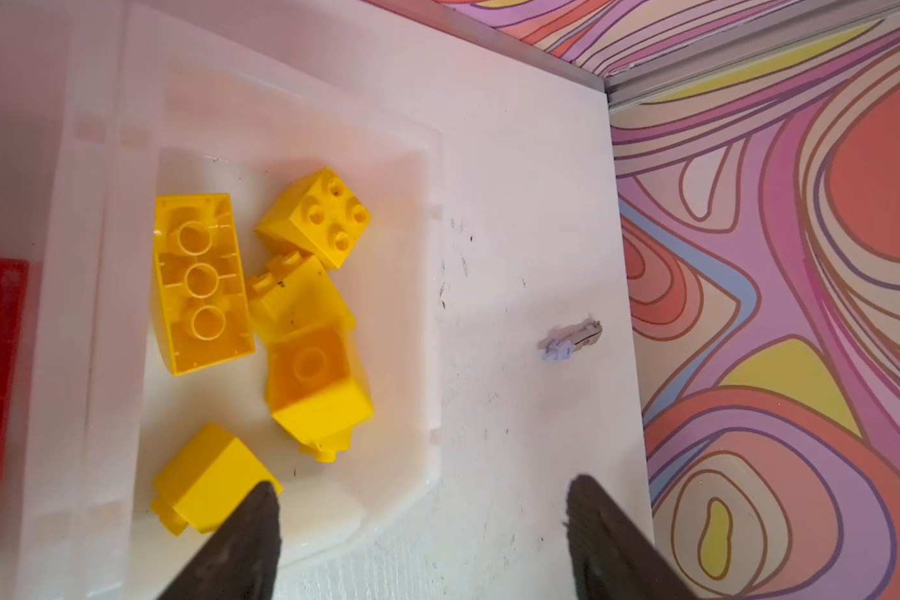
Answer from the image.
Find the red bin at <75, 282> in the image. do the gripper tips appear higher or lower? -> lower
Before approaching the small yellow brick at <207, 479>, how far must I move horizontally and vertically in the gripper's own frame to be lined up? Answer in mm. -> left by 79, then down by 54
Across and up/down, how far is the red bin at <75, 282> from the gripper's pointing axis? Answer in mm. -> left by 84, then up by 36
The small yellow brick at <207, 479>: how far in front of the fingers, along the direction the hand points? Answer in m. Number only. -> 0.048
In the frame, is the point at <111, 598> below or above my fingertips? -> below
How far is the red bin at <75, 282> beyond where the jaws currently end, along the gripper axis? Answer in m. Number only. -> 0.030
